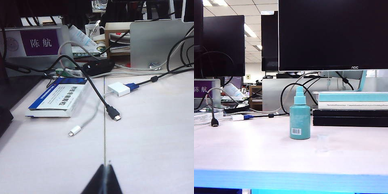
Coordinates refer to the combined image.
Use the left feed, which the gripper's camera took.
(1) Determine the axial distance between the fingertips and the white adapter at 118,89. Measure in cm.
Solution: about 38.8 centimetres
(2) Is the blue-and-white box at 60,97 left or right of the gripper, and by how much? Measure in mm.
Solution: 153 millimetres to the left
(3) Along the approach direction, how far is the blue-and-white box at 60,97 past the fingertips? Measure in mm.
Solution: about 336 millimetres
